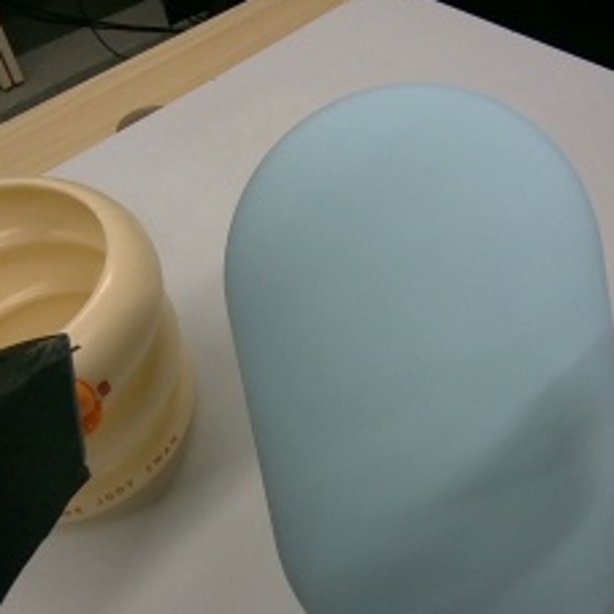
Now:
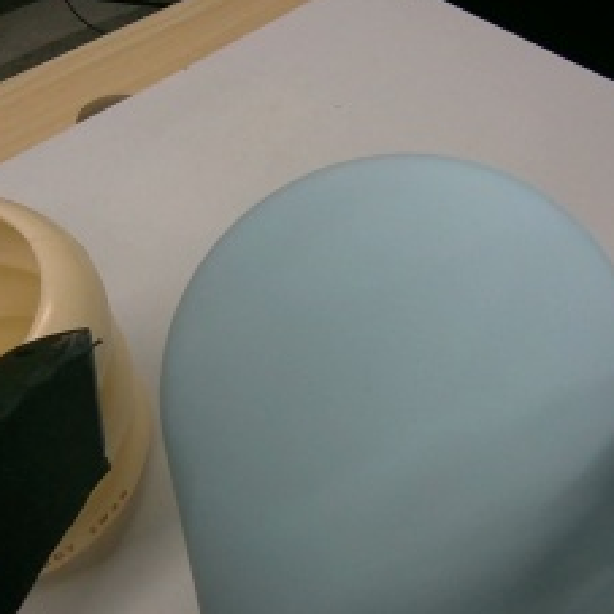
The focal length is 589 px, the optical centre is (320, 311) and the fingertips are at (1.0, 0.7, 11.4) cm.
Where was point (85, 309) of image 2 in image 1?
[138, 283]
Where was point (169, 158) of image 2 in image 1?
[201, 158]
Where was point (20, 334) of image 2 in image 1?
[81, 308]
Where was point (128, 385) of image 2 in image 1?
[175, 349]
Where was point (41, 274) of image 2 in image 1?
[108, 239]
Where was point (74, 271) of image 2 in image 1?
[134, 238]
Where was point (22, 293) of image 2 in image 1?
[85, 269]
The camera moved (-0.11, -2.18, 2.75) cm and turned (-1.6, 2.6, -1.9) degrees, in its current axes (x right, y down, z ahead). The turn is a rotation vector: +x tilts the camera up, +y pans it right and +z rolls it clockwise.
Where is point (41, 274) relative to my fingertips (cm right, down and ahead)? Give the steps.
In image 1: (108, 239)
Lens distortion: small
With the camera's turn undone = (108, 239) rotated by (1.6, -2.6, 1.9) degrees = (79, 213)
Disparity in y = 213 - 274 = -61 px
Pixels from centre = 213 - 311 = -98 px
Depth = (focal length × move down - pixels from centre × move ahead) / disparity = (589 × (-2.18) - (-98) × 2.75) / (-61) = (-1284.02 - (-269.5)) / (-61) = -1014.52 / (-61) = 16.6 cm
Right of the camera = (x - centre x) × depth / focal length = (41 - 320) × 16.6 / 589 = -7.9 cm
Down from the camera = (y - centre y) × depth / focal length = (274 - 311) × 16.6 / 589 = -1.0 cm
From the fingertips = (right, down, depth) - fingertips = (-7.9, -1.0, 16.6) - (1.0, 0.7, 11.4) = (-8.9, -1.7, 5.2) cm
Would closing now pinch that exact spot? no
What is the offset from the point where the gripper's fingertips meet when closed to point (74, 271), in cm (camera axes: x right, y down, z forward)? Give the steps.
In image 1: (134, 238)
Lens distortion: small
With the camera's turn undone = (134, 238) rotated by (1.6, -2.6, 1.9) degrees = (106, 213)
Disparity in y = 213 - 271 = -58 px
Pixels from centre = 213 - 311 = -98 px
Depth = (focal length × move down - pixels from centre × move ahead) / disparity = (589 × (-2.18) - (-98) × 2.75) / (-58) = (-1284.02 - (-269.5)) / (-58) = -1014.52 / (-58) = 17.5 cm
Right of the camera = (x - centre x) × depth / focal length = (74 - 320) × 17.5 / 589 = -7.3 cm
Down from the camera = (y - centre y) × depth / focal length = (271 - 311) × 17.5 / 589 = -1.2 cm
From the fingertips = (right, down, depth) - fingertips = (-7.3, -1.2, 17.5) - (1.0, 0.7, 11.4) = (-8.3, -1.9, 6.1) cm
Would closing now pinch that exact spot? no
